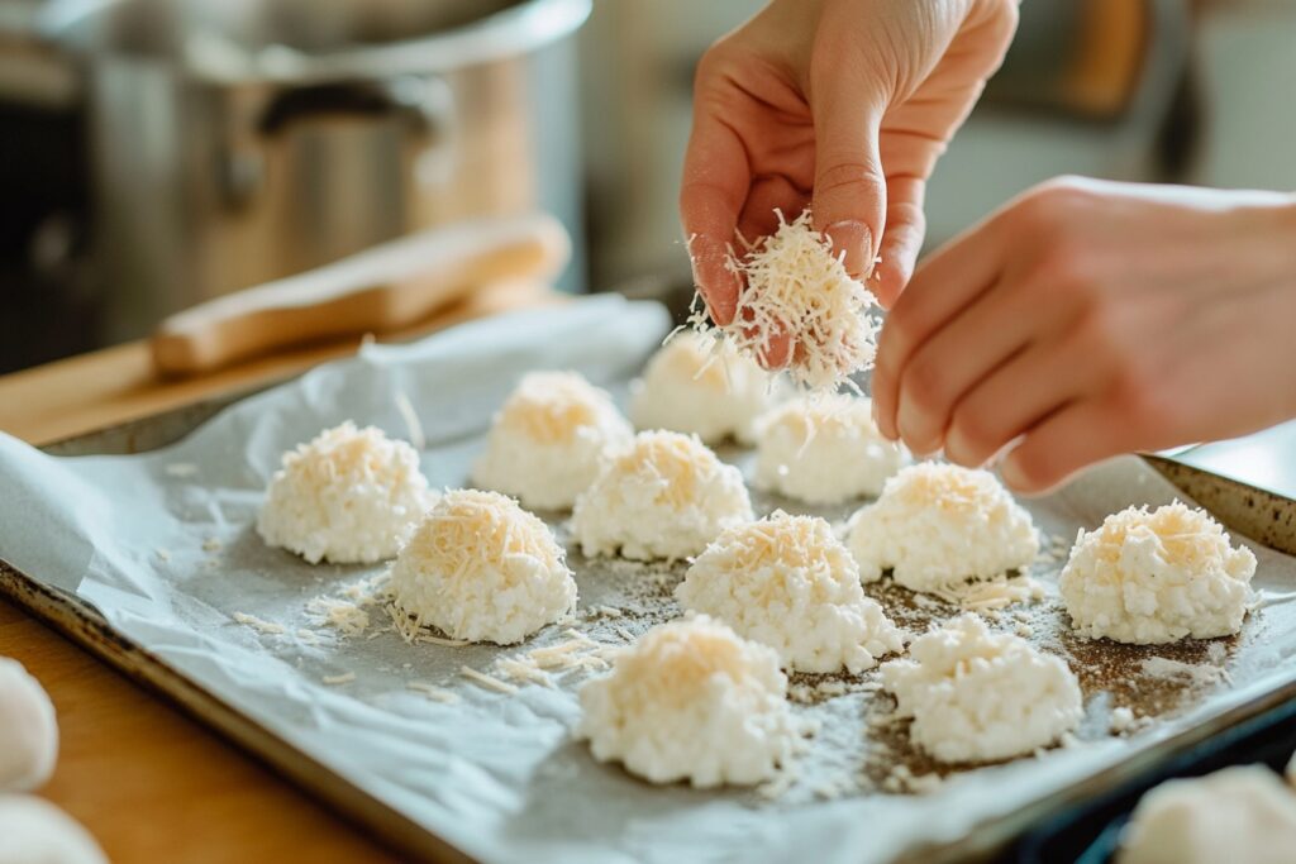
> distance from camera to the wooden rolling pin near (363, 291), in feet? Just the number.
4.2
